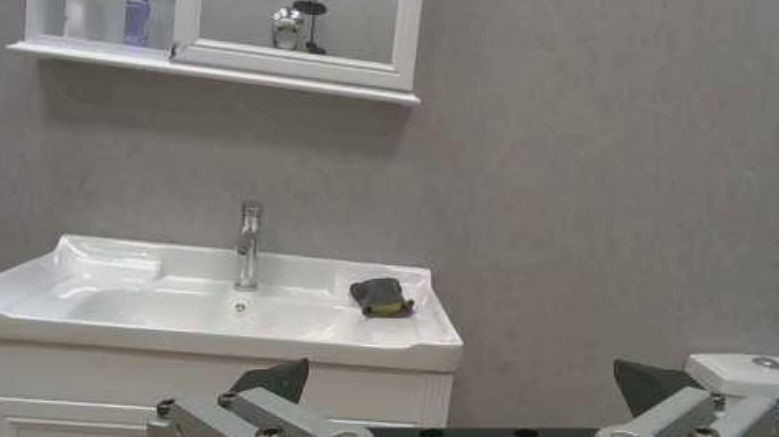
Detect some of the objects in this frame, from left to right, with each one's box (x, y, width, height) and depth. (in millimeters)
1. silver faucet: [234, 201, 28, 89], 1283 mm
2. dark gray cloth: [350, 277, 64, 41], 1247 mm

